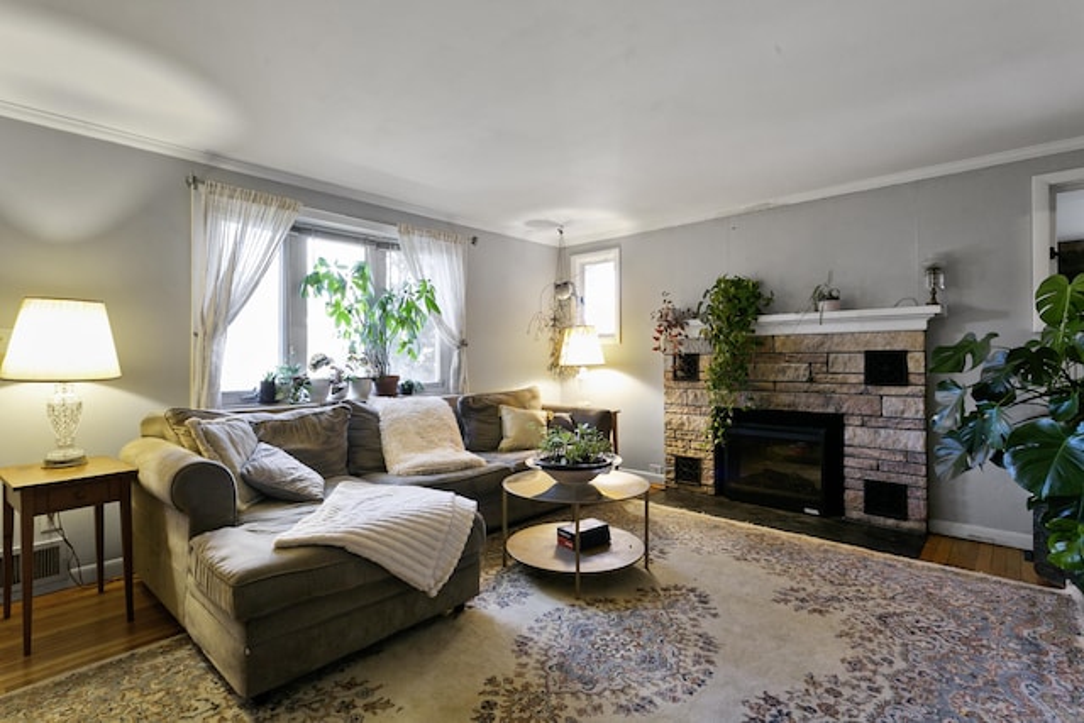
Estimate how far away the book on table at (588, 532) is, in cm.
285.0
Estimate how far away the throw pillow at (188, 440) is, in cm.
259.9
